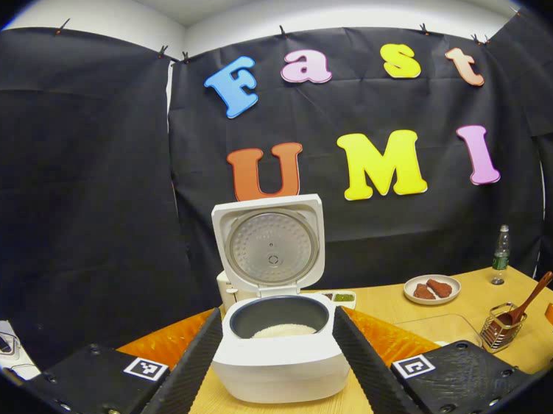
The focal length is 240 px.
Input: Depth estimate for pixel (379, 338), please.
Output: 94 millimetres
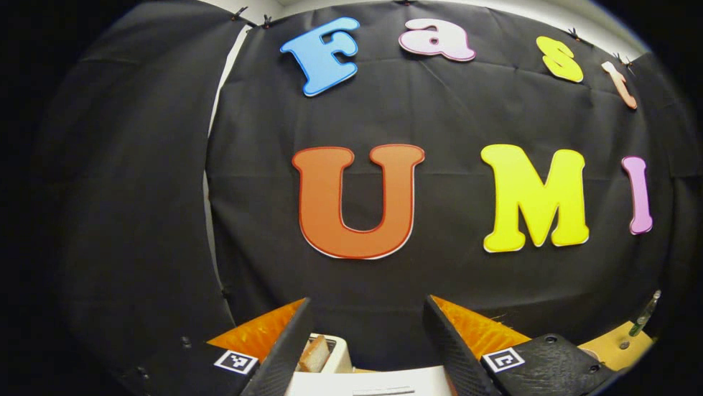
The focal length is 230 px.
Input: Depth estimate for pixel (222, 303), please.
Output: 523 millimetres
